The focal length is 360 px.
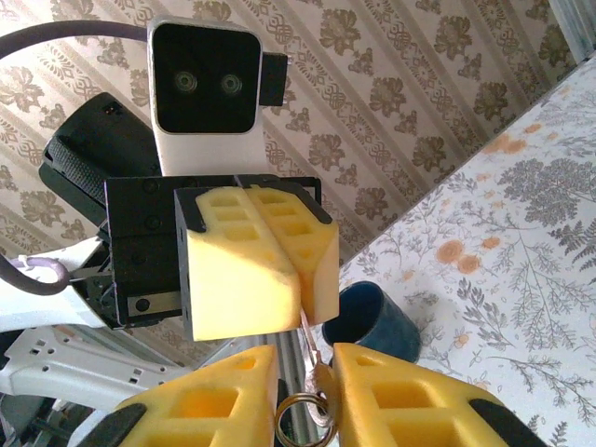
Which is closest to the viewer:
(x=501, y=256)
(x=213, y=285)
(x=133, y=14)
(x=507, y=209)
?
(x=213, y=285)

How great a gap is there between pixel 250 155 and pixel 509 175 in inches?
18.86

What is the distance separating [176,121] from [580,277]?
15.68 inches

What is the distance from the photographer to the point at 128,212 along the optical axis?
0.146 meters

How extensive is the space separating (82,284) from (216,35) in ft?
0.689

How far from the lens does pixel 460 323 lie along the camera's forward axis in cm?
41.3

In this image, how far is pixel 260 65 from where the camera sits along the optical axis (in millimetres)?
152

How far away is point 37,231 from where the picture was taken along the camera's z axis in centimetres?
63.7

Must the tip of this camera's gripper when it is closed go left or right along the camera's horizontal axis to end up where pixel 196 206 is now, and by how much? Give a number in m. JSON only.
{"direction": "left", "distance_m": 0.036}

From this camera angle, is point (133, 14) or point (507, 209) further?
point (133, 14)

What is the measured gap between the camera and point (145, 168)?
0.692ft

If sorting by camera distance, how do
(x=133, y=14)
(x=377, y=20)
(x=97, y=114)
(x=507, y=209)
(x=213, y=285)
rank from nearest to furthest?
(x=213, y=285), (x=97, y=114), (x=507, y=209), (x=133, y=14), (x=377, y=20)

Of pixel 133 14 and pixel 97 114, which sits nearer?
pixel 97 114

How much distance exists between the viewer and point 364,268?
61.0cm

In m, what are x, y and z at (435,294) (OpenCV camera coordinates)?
(0.173, 0.092, 0.467)

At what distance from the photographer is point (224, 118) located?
0.511 feet

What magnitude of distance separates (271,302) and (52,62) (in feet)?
2.078

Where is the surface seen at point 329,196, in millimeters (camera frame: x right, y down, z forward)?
(54, -50, 689)

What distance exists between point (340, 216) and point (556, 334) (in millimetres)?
423

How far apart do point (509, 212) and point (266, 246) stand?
46.4 cm

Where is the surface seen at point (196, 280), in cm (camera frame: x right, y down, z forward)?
(-3.0, 1.7, 10.6)

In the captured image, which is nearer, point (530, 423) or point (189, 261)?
point (189, 261)

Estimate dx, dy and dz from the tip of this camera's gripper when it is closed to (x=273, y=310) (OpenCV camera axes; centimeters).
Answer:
(-0.9, -1.2, 0.4)

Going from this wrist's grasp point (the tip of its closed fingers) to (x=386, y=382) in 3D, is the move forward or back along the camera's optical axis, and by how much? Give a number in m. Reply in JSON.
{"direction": "back", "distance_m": 0.022}

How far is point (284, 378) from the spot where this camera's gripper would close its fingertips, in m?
0.510

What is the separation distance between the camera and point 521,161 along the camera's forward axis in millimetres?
521

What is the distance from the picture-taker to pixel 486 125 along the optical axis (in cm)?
67.6
